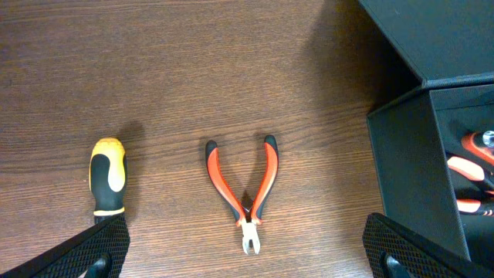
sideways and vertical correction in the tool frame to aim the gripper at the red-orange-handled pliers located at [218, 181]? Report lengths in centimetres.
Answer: left 2.6 centimetres, down 6.2 centimetres
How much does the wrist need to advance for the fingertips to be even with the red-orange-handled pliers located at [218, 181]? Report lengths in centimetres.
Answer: ~11.8 centimetres
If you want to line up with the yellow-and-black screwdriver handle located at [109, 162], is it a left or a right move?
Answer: left
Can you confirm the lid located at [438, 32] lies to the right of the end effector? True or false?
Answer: true
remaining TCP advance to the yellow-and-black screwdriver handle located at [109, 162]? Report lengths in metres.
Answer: ~0.110 metres
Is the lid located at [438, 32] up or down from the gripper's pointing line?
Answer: up
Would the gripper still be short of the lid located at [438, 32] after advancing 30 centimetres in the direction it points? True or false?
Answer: false
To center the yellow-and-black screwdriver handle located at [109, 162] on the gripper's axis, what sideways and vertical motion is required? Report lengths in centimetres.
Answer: left 11.7 centimetres, down 3.8 centimetres
